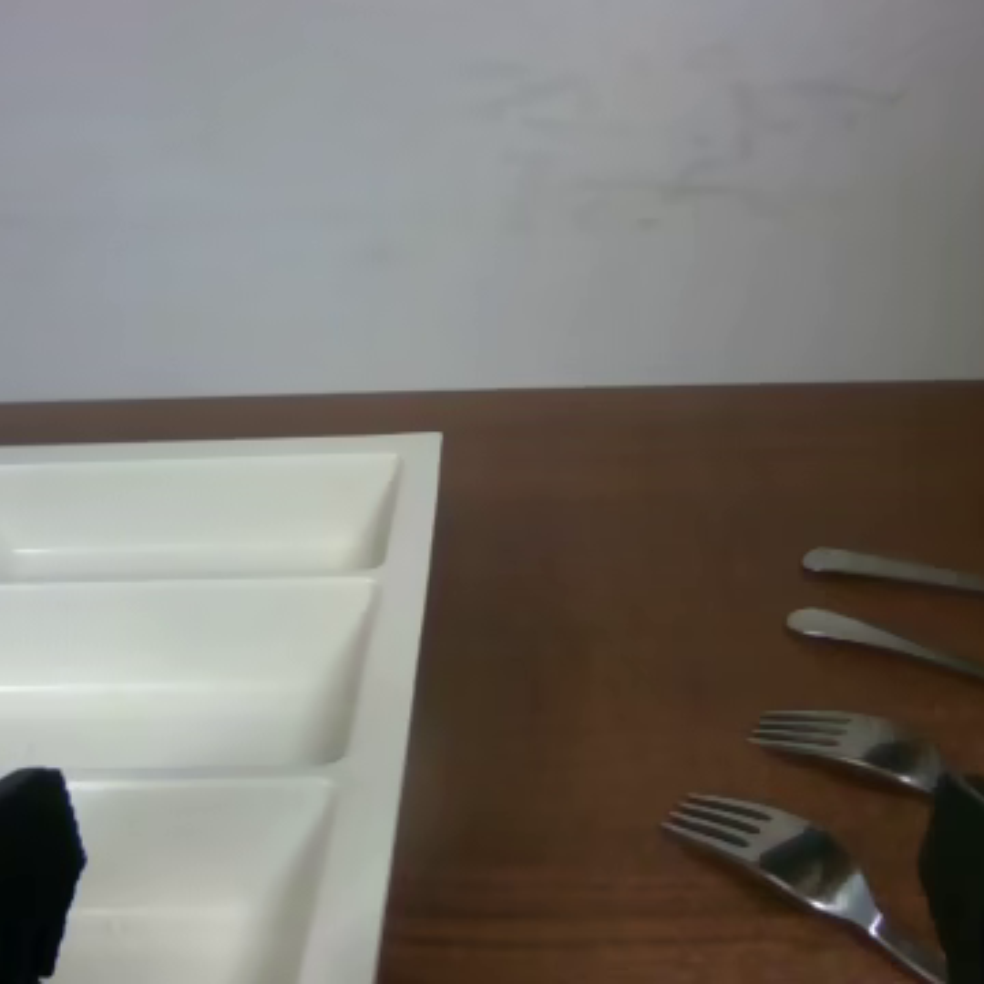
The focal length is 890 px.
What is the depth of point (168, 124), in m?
0.55
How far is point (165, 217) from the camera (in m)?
0.57
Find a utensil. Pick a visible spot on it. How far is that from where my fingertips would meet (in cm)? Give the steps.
Where the fingertips would meet: pixel (487, 814), depth: about 9.5 cm
Utensil: pixel (785, 851), depth: about 27.4 cm
Forward = object depth - fingertip depth = 27.4 - 9.5 = 17.9 cm
Right of the fingertips: about 9.2 cm
Down from the fingertips: about 7.8 cm
Straight-line distance = sqrt(forward^2 + right^2 + down^2) = sqrt(17.9^2 + 9.2^2 + 7.8^2) = 21.6 cm
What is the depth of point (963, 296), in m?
0.59
